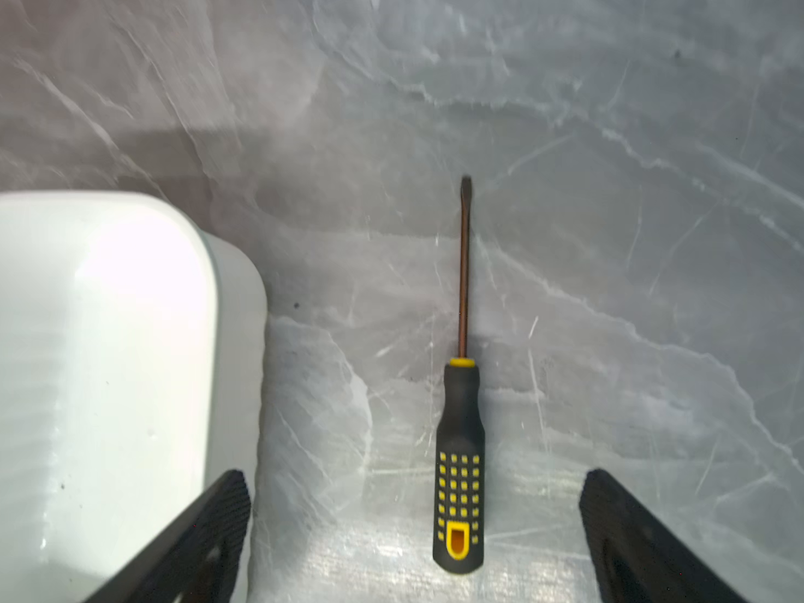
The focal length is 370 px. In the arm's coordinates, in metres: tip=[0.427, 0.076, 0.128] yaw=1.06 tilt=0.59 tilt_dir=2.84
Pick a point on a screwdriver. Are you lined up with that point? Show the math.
Screwdriver: pixel (459, 429)
Going straight down, the gripper lands at: (452, 414)
Gap right in the picture ≈ 0.005 m
Gap up in the picture ≈ -0.006 m
Picture right, in the arm's axes = (cos(yaw), sin(yaw)) = (cos(1.06), sin(1.06)) = (0.489, 0.872)
Picture up, in the arm's axes = (-sin(yaw), cos(yaw)) = (-0.872, 0.489)
Move = gap right * picture right + gap up * picture up = 0.005 * (0.489, 0.872) + (-0.006) * (-0.872, 0.489) = (0.008, 0.001) m
Goal = tip + move = (0.427, 0.076) + (0.008, 0.001) = (0.435, 0.077) m
Length of the move = sqrt(0.008^2 + 0.001^2) = 0.008 m
Lined up (within 0.02 m)? 0.008 < 0.02, so yes
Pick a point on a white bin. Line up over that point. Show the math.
White bin: pixel (89, 324)
Going straight down, the gripper lands at: (452, 414)
Gap right in the picture ≈ -0.237 m
Gap up in the picture ≈ 0.040 m
Picture right, in the arm's axes = (cos(yaw), sin(yaw)) = (cos(1.06), sin(1.06)) = (0.489, 0.872)
Picture up, in the arm's axes = (-sin(yaw), cos(yaw)) = (-0.872, 0.489)
Move = gap right * picture right + gap up * picture up = -0.237 * (0.489, 0.872) + 0.040 * (-0.872, 0.489) = (-0.151, -0.187) m
Goal = tip + move = (0.427, 0.076) + (-0.151, -0.187) = (0.276, -0.111) m
Length of the move = sqrt((-0.151)^2 + (-0.187)^2) = 0.240 m
Already lined up (within 0.02 m)? 0.240 >= 0.02, so no
